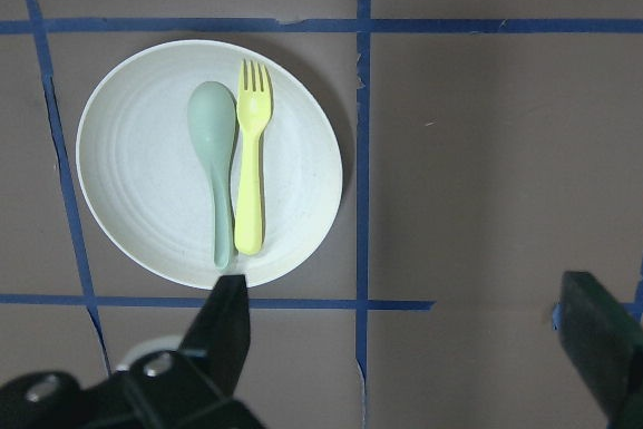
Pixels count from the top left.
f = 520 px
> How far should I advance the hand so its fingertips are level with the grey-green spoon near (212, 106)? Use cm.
About 24.2 centimetres
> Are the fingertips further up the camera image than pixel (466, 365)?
Yes
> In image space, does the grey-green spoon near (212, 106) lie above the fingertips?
Yes
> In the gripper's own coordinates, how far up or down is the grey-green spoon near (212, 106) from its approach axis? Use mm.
Up 29 millimetres
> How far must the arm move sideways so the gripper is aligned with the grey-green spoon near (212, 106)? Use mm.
Left 132 millimetres
